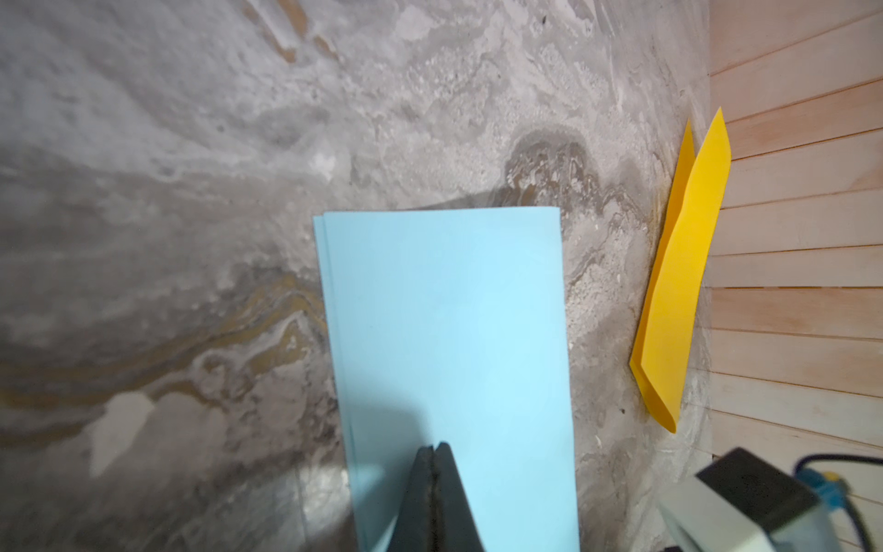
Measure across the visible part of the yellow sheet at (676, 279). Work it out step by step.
Physical span ~ 24.6 cm
Edges: (649, 412), (706, 135)
Apparent span = sqrt((706 - 649)**2 + (412 - 135)**2) = 283 px
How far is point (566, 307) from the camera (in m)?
0.160
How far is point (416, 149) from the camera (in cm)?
9.7
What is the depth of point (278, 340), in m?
0.071
